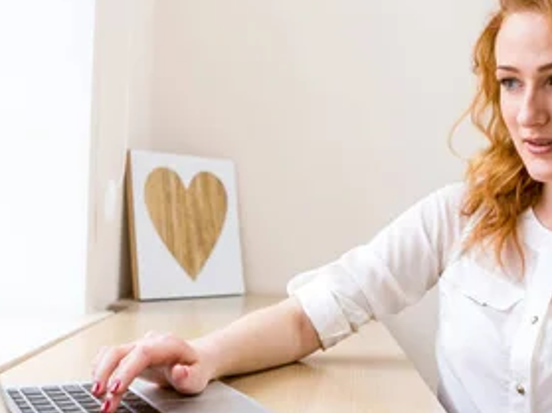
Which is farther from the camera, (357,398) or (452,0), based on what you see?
(452,0)

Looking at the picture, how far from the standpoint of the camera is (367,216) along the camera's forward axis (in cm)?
211

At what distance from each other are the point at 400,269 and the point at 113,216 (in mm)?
649

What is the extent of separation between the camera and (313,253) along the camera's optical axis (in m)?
2.12

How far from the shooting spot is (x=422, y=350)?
2.10m

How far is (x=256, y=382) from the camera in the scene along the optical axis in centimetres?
117

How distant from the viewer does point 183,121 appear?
214cm

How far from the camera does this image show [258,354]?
1.22 metres

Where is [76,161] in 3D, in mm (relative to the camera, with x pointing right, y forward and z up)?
(-324, 1638, 74)

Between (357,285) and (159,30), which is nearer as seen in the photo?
(357,285)

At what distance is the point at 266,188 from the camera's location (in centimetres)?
213

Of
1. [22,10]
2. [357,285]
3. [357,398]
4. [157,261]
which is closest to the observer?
[357,398]

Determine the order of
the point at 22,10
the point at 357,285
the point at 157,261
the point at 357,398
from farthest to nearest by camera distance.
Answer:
the point at 157,261 → the point at 22,10 → the point at 357,285 → the point at 357,398

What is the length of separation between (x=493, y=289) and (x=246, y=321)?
1.07ft

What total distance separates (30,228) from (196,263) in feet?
1.49

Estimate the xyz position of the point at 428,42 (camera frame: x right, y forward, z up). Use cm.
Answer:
(32, 209, 34)

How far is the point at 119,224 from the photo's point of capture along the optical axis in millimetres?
1923

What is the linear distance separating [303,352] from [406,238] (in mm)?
242

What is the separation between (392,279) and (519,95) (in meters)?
0.31

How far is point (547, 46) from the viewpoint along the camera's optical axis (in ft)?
4.05

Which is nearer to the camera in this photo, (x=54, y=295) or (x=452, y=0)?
(x=54, y=295)

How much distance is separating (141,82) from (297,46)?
0.34m

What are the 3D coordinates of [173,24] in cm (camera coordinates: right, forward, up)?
(-22, 213, 38)
